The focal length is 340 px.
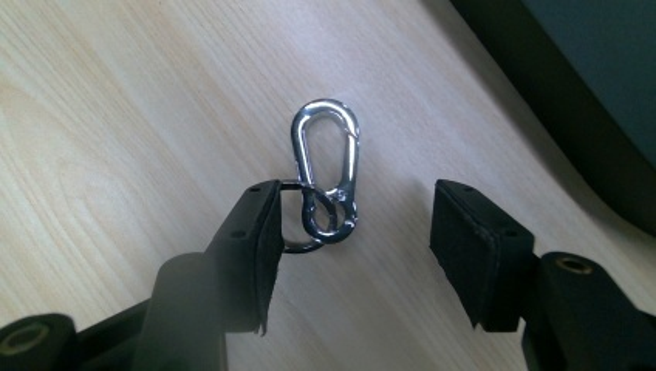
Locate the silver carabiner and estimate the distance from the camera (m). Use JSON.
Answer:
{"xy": [330, 164], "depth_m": 0.119}

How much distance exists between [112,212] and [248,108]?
0.065m

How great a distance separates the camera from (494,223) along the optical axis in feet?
0.234

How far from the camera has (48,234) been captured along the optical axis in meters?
0.128

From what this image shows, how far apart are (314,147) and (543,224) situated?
0.084 meters

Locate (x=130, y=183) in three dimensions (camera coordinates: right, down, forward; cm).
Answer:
(-7.3, -0.1, 12.5)

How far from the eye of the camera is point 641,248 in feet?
0.377

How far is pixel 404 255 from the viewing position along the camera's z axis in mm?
120

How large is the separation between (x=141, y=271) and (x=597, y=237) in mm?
165

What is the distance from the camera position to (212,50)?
121 mm

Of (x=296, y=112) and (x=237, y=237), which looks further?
(x=296, y=112)

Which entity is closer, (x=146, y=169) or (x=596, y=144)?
(x=596, y=144)

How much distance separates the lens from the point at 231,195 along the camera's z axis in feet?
0.403

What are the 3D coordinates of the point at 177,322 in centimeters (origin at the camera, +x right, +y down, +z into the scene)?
(-2.4, 2.2, 5.3)

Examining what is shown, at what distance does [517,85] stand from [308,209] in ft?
0.268

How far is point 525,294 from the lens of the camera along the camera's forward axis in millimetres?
69

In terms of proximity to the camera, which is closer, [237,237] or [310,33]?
[237,237]

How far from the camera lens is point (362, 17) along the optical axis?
11.7 cm
